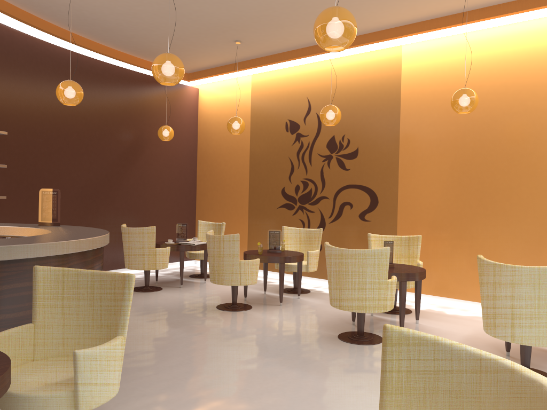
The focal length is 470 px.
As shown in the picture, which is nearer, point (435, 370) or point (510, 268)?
point (435, 370)

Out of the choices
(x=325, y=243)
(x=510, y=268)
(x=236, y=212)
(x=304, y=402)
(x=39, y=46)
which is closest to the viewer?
(x=304, y=402)

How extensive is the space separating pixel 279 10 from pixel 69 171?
4.22 meters

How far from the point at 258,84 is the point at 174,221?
3.25 meters

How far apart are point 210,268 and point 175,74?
2.74m

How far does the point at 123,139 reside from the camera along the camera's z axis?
871 centimetres

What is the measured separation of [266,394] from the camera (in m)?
3.54

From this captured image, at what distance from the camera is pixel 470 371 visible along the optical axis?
1.54 metres

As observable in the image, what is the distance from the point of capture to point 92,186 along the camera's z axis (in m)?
8.16

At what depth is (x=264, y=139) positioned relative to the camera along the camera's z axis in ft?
29.6

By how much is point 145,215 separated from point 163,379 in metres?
5.74

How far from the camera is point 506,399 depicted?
4.62 feet

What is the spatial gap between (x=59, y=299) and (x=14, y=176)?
15.4 ft

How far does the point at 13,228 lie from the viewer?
16.5 ft

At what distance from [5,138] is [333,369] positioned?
552 cm

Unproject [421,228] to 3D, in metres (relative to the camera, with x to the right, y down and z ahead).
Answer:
(2.21, 0.35, 7.07)

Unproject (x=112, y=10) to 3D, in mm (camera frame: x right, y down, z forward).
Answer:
(-2220, -2677, 6530)

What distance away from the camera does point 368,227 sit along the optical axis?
762 centimetres

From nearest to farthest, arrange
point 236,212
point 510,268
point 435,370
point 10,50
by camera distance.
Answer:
point 435,370 < point 510,268 < point 10,50 < point 236,212

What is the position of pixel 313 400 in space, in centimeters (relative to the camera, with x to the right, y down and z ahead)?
(29, 143, 346)

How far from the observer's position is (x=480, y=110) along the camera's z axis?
21.5ft

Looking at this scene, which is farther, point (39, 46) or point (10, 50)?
point (39, 46)

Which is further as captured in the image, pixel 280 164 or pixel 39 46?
pixel 280 164
